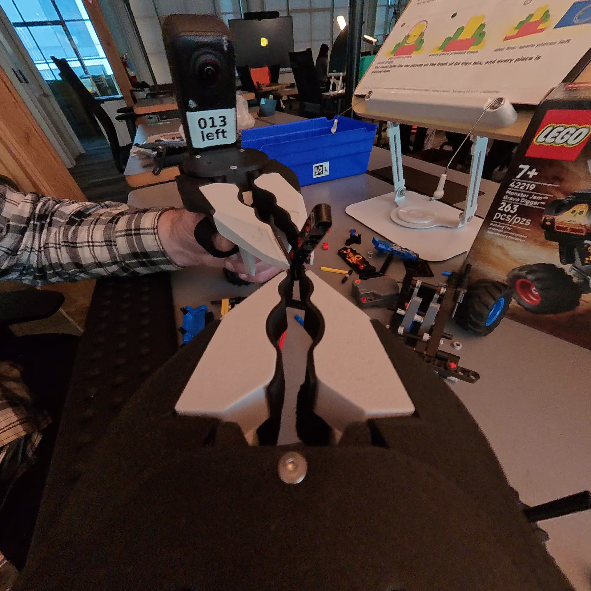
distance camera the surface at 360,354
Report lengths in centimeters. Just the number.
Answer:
8.0
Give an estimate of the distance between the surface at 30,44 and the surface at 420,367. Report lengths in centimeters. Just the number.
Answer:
711.7
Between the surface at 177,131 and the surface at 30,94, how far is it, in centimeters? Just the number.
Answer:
449.8
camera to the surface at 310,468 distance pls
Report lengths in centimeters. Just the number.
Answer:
5.0
